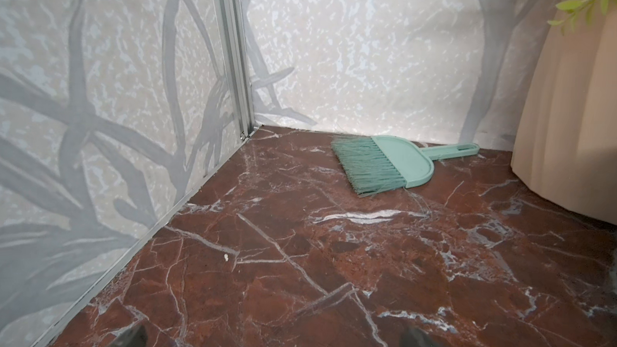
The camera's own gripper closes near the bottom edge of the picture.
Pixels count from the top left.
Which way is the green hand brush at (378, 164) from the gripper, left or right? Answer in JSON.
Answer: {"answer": "right"}
